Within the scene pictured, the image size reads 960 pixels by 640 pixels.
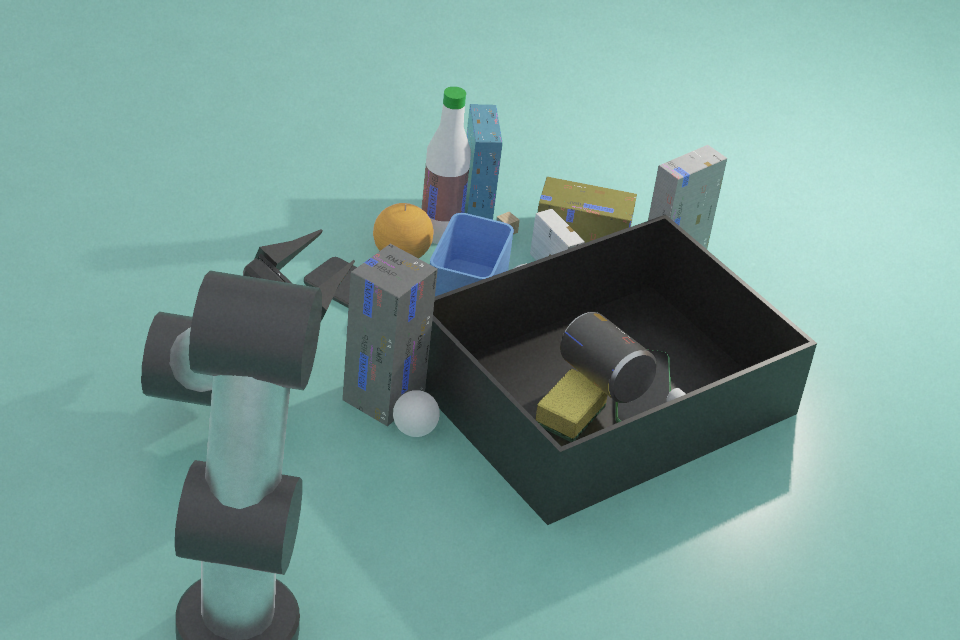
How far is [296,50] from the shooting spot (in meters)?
2.891

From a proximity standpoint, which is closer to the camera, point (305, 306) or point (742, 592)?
point (305, 306)

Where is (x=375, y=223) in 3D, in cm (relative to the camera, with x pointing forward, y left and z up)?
(247.4, 14.2, 13.1)

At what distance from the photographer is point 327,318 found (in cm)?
239.2

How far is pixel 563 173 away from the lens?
8.860ft

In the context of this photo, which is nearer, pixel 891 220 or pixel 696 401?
pixel 696 401

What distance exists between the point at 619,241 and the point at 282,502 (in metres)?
0.759

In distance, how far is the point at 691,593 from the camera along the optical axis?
208.0 cm

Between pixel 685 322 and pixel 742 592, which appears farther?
pixel 685 322

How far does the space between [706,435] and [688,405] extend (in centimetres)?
8.2

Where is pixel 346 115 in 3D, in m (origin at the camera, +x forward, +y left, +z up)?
(2.763, 0.203, 0.310)

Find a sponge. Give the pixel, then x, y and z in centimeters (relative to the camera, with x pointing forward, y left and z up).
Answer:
(570, 406), at (224.8, -11.2, -10.7)

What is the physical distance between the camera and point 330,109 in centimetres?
277.1

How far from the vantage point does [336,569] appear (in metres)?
2.056

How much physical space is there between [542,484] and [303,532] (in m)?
0.282

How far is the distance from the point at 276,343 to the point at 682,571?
63.1 centimetres

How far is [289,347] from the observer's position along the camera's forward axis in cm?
172.4

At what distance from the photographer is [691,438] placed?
2217 mm
